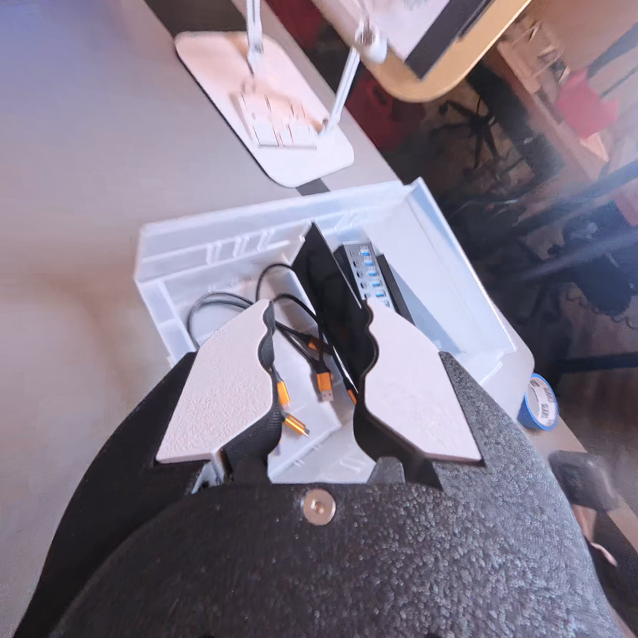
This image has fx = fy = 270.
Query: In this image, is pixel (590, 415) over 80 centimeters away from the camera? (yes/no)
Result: Yes
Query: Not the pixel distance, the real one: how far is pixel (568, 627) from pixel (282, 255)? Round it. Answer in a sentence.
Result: The Euclidean distance from pixel (568, 627) to pixel (282, 255) measures 27 centimeters.
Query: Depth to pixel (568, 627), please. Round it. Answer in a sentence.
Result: Pixel (568, 627) is at a depth of 4 centimeters.
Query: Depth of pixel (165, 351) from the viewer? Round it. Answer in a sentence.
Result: Along the camera's viewing axis, pixel (165, 351) is 24 centimeters out.
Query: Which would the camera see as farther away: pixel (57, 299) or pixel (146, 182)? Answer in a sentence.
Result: Comparing pixel (57, 299) with pixel (146, 182), the object at greater depth is pixel (146, 182).
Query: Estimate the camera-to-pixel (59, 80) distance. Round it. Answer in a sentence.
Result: In this image, the depth of pixel (59, 80) is roughly 26 centimeters.
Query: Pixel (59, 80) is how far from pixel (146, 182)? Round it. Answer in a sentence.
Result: The distance separating pixel (146, 182) and pixel (59, 80) is roughly 12 centimeters.
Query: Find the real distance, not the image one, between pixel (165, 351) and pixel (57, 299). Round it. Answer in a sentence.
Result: Pixel (165, 351) and pixel (57, 299) are 9 centimeters apart.
